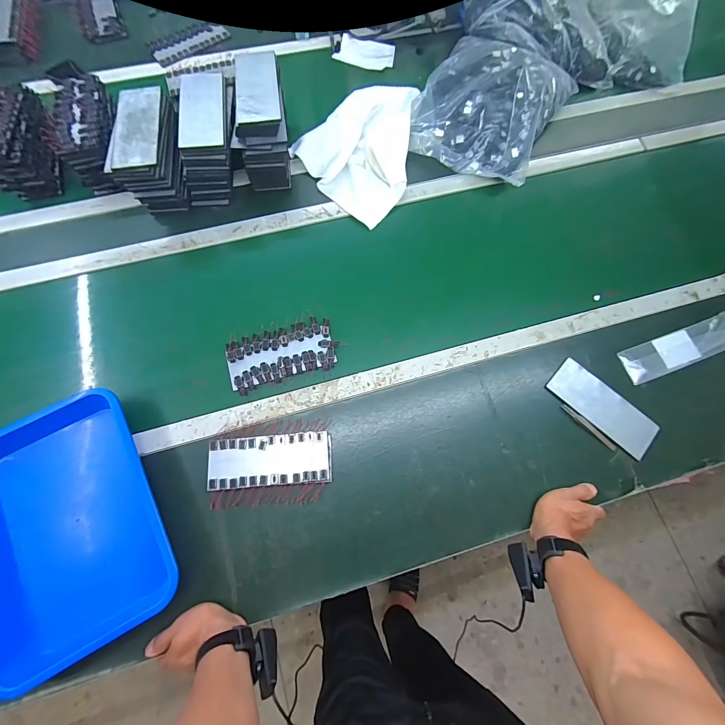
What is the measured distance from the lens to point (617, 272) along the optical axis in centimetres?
68.8

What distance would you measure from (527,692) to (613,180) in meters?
1.536

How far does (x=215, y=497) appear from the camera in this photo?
1.760 feet

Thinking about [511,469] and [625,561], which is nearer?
[511,469]

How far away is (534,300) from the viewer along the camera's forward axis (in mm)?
684

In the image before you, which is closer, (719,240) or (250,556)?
(250,556)

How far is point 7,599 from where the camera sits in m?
0.477

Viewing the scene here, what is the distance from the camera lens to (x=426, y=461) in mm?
582

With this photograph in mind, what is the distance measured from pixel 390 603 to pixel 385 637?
0.103m

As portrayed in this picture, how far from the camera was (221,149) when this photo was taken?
0.608 meters

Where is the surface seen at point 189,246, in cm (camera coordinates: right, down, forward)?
(-35.9, -24.1, 67.7)

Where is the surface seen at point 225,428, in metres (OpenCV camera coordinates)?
(-0.239, 0.115, 0.569)

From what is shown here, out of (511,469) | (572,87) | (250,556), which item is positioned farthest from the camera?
(572,87)

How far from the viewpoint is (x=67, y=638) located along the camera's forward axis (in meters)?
0.484

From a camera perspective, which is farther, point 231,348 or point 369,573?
point 231,348

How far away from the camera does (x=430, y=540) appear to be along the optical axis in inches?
21.39

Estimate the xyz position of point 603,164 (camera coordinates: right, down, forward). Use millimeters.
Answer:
(561, -462, 760)

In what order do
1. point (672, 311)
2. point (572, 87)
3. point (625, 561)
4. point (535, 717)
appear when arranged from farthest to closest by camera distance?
1. point (625, 561)
2. point (535, 717)
3. point (572, 87)
4. point (672, 311)

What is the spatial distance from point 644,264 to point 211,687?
0.982 meters

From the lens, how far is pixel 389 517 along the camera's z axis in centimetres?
55.2

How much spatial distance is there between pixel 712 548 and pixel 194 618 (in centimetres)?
183.0

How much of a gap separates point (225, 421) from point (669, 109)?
1.224 metres

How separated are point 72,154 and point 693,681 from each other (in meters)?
1.141
